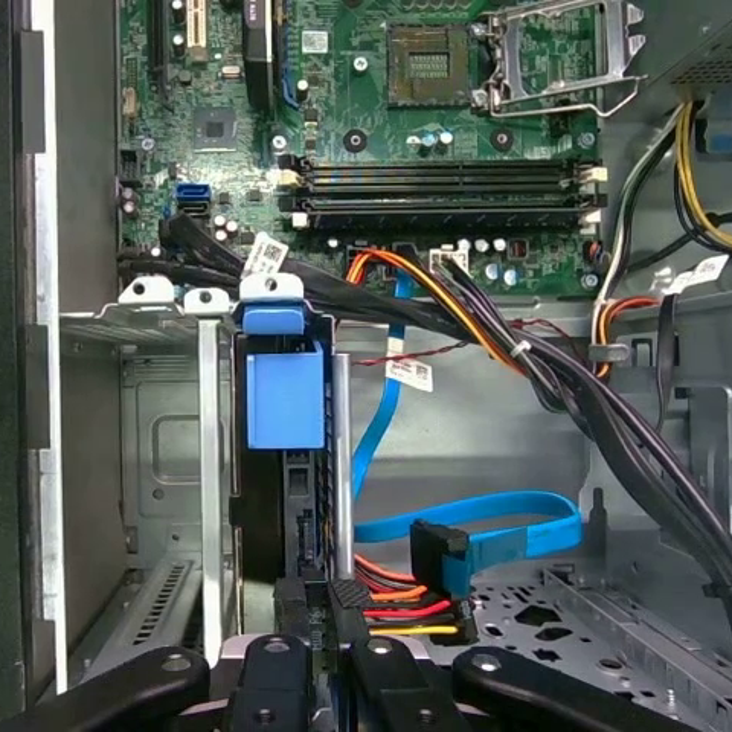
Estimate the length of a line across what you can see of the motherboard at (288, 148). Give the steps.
Actual span ≈ 24.5 cm
Edges: (119, 148), (598, 148)
Span in the image = 598 - 119 = 479 px
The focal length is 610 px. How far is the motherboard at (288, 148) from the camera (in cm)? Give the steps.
Distance = focal length * actual span / span in the image = 610 * 24.5 / 479 = 31.2 cm
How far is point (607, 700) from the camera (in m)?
0.09
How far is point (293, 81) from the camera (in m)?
0.31
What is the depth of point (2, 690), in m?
0.15
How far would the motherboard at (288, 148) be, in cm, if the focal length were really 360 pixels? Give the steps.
Distance = focal length * actual span / span in the image = 360 * 24.5 / 479 = 18.4 cm
